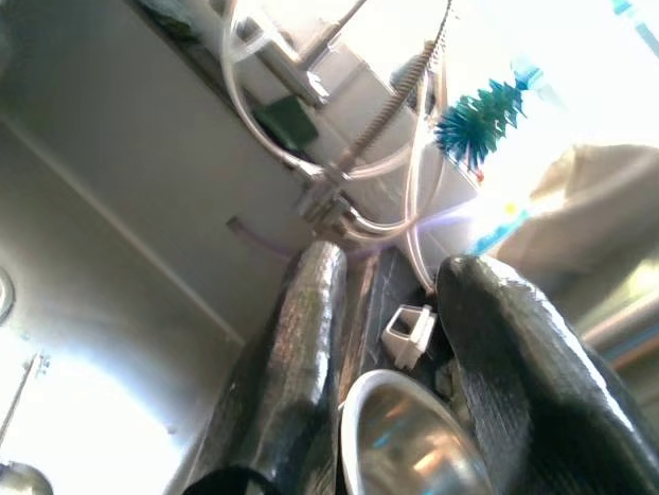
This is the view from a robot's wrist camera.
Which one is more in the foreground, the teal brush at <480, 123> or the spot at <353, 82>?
The teal brush at <480, 123>

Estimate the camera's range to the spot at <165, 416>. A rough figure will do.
41 centimeters

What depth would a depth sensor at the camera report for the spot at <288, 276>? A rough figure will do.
8 centimeters

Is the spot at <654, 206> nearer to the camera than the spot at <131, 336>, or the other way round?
The spot at <654, 206>

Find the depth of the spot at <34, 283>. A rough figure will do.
41 centimeters

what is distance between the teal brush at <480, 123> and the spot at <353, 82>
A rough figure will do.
18 centimeters

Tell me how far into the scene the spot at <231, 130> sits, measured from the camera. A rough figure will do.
46 centimeters

